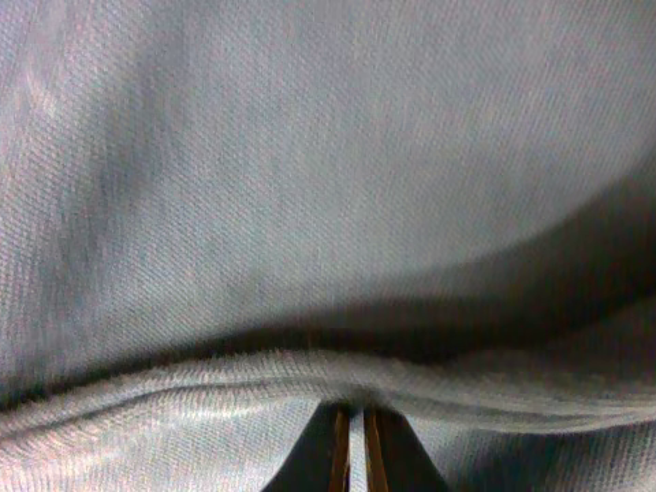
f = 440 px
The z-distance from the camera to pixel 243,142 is 3.6 in.
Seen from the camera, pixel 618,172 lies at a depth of 3.5 in.
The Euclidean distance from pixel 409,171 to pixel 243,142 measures 1.3 in.
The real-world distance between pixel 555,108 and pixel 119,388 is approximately 4.4 in.
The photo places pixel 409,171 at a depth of 3.6 in.
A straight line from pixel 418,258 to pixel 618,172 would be 1.9 in long.
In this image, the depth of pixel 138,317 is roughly 3.9 in.
